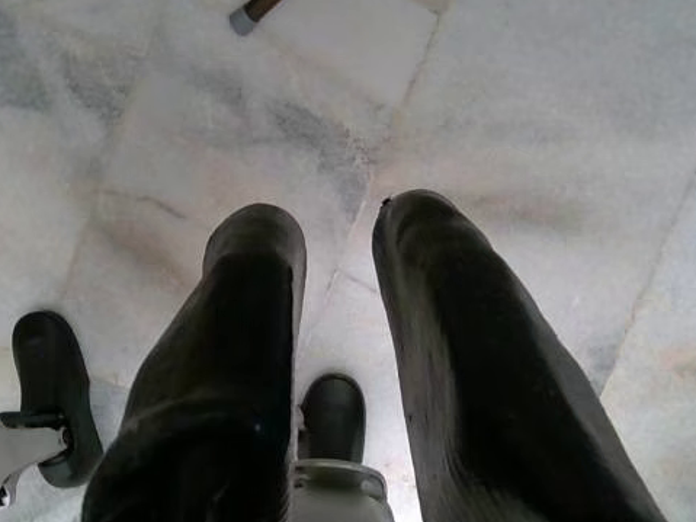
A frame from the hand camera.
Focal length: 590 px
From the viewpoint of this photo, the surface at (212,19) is 65.8 centimeters away.
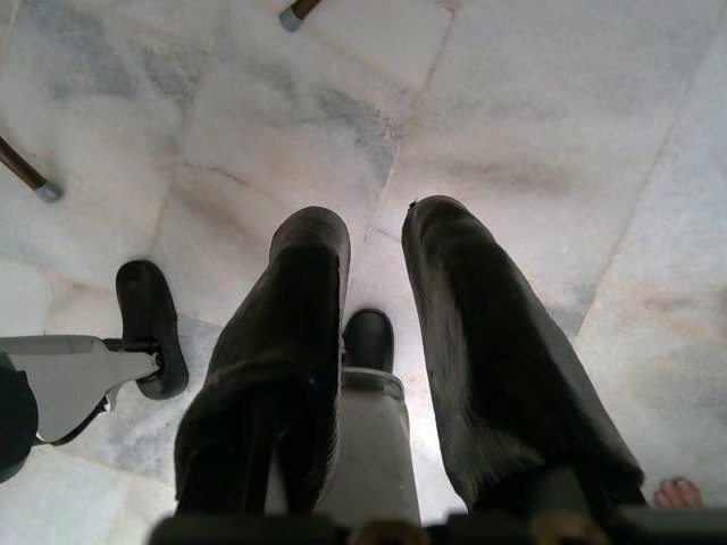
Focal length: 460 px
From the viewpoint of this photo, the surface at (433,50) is 61.3 centimeters away.
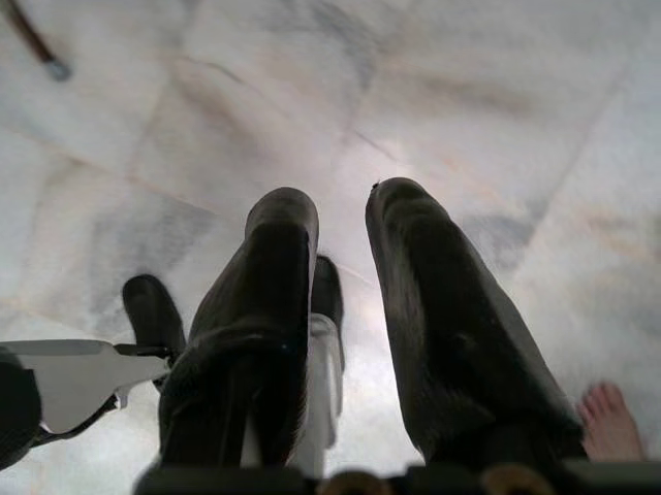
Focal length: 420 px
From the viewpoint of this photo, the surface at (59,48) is 62.7 centimeters away.
